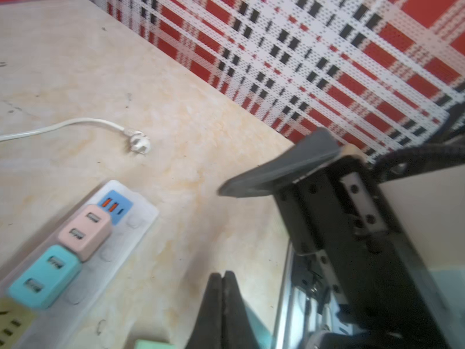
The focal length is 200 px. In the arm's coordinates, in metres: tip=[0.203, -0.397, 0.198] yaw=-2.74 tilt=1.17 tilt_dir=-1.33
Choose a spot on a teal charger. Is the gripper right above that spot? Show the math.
Teal charger: at (40, 285)
Spot straight below the gripper: (162, 318)
Error right in the image ≈ -0.107 m
Error up in the image ≈ 0.013 m
Image right, in the arm's axes = (cos(yaw), sin(yaw)) = (cos(-2.74), sin(-2.74)) = (-0.920, -0.391)
Image up, in the arm's axes = (-sin(yaw), cos(yaw)) = (0.391, -0.920)
Move = error right · image right + error up · image up = -0.107 · (-0.920, -0.391) + 0.013 · (0.391, -0.920) = (0.104, 0.030) m
Target = tip + move = (0.203, -0.397) + (0.104, 0.030) = (0.307, -0.367) m
Distance to move = √(0.104² + 0.030²) = 0.108 m
Lined up (within 0.02 m)? 0.108 ≥ 0.02, so no
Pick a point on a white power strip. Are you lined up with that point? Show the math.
White power strip: at (55, 324)
Spot straight below the gripper: (162, 318)
Error right in the image ≈ -0.099 m
Error up in the image ≈ -0.007 m
Image right, in the arm's axes = (cos(yaw), sin(yaw)) = (cos(-2.74), sin(-2.74)) = (-0.920, -0.391)
Image up, in the arm's axes = (-sin(yaw), cos(yaw)) = (0.391, -0.920)
Move = error right · image right + error up · image up = -0.099 · (-0.920, -0.391) + (-0.007) · (0.391, -0.920) = (0.088, 0.045) m
Target = tip + move = (0.203, -0.397) + (0.088, 0.045) = (0.291, -0.352) m
Distance to move = √(0.088² + 0.045²) = 0.099 m
Lined up (within 0.02 m)? 0.099 ≥ 0.02, so no
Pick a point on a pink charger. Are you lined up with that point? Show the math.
Pink charger: at (86, 230)
Spot straight below the gripper: (162, 318)
Error right in the image ≈ -0.091 m
Error up in the image ≈ 0.056 m
Image right, in the arm's axes = (cos(yaw), sin(yaw)) = (cos(-2.74), sin(-2.74)) = (-0.920, -0.391)
Image up, in the arm's axes = (-sin(yaw), cos(yaw)) = (0.391, -0.920)
Move = error right · image right + error up · image up = -0.091 · (-0.920, -0.391) + 0.056 · (0.391, -0.920) = (0.106, -0.016) m
Target = tip + move = (0.203, -0.397) + (0.106, -0.016) = (0.309, -0.413) m
Distance to move = √(0.106² + (-0.016)²) = 0.107 m
Lined up (within 0.02 m)? 0.107 ≥ 0.02, so no
